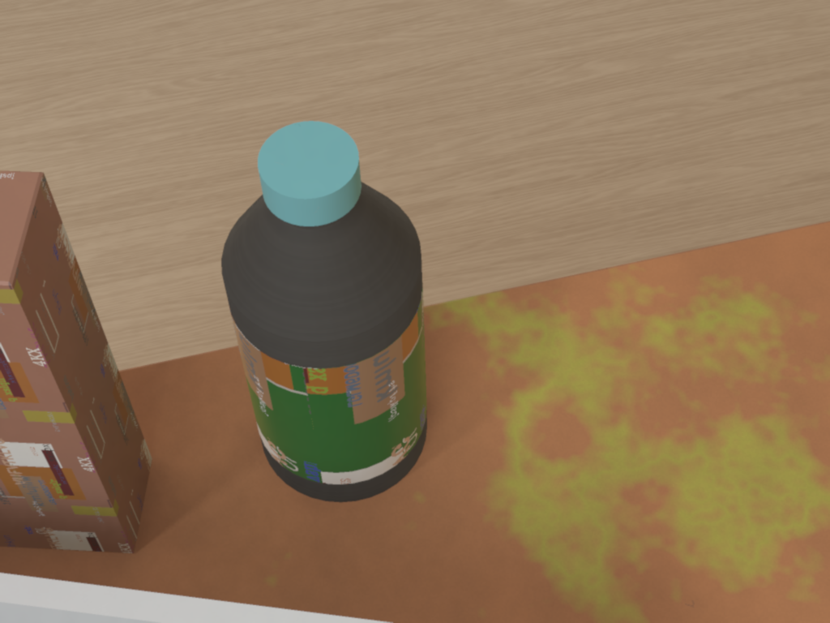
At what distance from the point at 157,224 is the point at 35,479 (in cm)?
95.8

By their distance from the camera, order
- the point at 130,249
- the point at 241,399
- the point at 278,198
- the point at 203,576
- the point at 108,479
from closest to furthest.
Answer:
the point at 278,198
the point at 108,479
the point at 203,576
the point at 241,399
the point at 130,249

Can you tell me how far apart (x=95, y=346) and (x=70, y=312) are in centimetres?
3.0

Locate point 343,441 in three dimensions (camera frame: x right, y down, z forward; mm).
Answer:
(-25, 45, 489)

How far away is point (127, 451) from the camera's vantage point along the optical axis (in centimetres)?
50.2

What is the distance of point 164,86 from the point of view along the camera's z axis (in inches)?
59.66

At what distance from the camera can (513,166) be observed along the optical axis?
144.1cm

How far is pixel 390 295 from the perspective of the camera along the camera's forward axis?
43.9cm

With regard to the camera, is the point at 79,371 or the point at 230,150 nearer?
the point at 79,371

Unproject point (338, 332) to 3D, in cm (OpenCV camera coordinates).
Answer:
(-2.4, 0.7, 43.5)

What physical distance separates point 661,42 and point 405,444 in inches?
43.71

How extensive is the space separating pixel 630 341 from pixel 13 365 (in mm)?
257

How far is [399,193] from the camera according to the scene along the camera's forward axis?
1.425m

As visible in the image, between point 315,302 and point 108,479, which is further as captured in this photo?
point 108,479

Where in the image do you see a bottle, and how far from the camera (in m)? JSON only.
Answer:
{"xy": [329, 319], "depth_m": 0.433}

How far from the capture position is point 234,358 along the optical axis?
1.855 feet

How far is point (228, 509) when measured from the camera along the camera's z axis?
0.528 meters

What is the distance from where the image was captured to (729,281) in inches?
22.86
